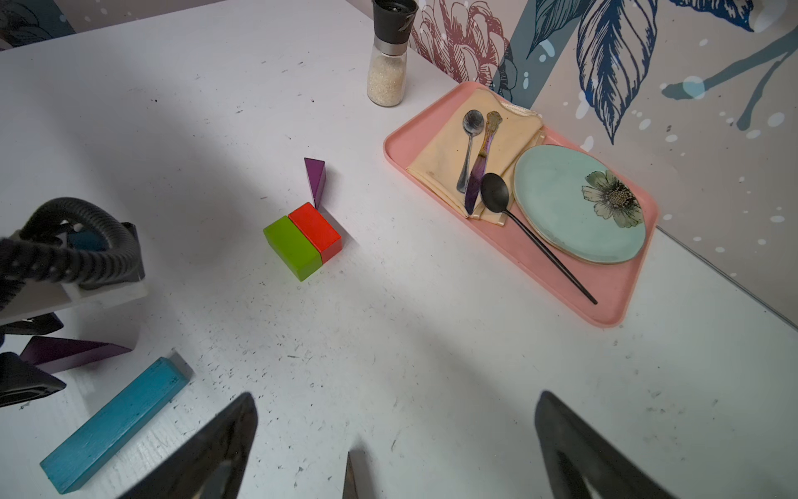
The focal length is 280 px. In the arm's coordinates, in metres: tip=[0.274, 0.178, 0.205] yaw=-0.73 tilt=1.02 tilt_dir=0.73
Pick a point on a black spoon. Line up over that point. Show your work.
Black spoon: at (494, 191)
Going straight down, the gripper lands at: (361, 420)
Gap right in the image ≈ 0.165 m
Gap up in the image ≈ 0.262 m
Image right, in the arm's axes = (cos(yaw), sin(yaw)) = (cos(-0.73), sin(-0.73)) = (0.745, -0.667)
Image up, in the arm's axes = (-sin(yaw), cos(yaw)) = (0.667, 0.745)
Move = gap right * image right + gap up * image up = 0.165 * (0.745, -0.667) + 0.262 * (0.667, 0.745) = (0.298, 0.085) m
Goal = tip + move = (0.274, 0.178) + (0.298, 0.085) = (0.572, 0.263) m
Distance to move = sqrt(0.298^2 + 0.085^2) = 0.310 m
Lined up to begin with (within 0.02 m)? 0.310 >= 0.02, so no
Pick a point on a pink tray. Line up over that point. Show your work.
Pink tray: at (608, 281)
Going straight down, the gripper lands at: (361, 420)
Gap right in the image ≈ 0.312 m
Gap up in the image ≈ 0.152 m
Image right, in the arm's axes = (cos(yaw), sin(yaw)) = (cos(-0.73), sin(-0.73)) = (0.745, -0.667)
Image up, in the arm's axes = (-sin(yaw), cos(yaw)) = (0.667, 0.745)
Move = gap right * image right + gap up * image up = 0.312 * (0.745, -0.667) + 0.152 * (0.667, 0.745) = (0.334, -0.095) m
Goal = tip + move = (0.274, 0.178) + (0.334, -0.095) = (0.608, 0.083) m
Distance to move = sqrt(0.334^2 + (-0.095)^2) = 0.347 m
Lined up to begin with (within 0.02 m)? 0.347 >= 0.02, so no
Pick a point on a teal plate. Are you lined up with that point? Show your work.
Teal plate: at (580, 206)
Going straight down, the gripper lands at: (361, 420)
Gap right in the image ≈ 0.303 m
Gap up in the image ≈ 0.261 m
Image right, in the arm's axes = (cos(yaw), sin(yaw)) = (cos(-0.73), sin(-0.73)) = (0.745, -0.667)
Image up, in the arm's axes = (-sin(yaw), cos(yaw)) = (0.667, 0.745)
Move = gap right * image right + gap up * image up = 0.303 * (0.745, -0.667) + 0.261 * (0.667, 0.745) = (0.400, -0.008) m
Goal = tip + move = (0.274, 0.178) + (0.400, -0.008) = (0.674, 0.170) m
Distance to move = sqrt(0.400^2 + (-0.008)^2) = 0.400 m
Lined up (within 0.02 m)? 0.400 >= 0.02, so no
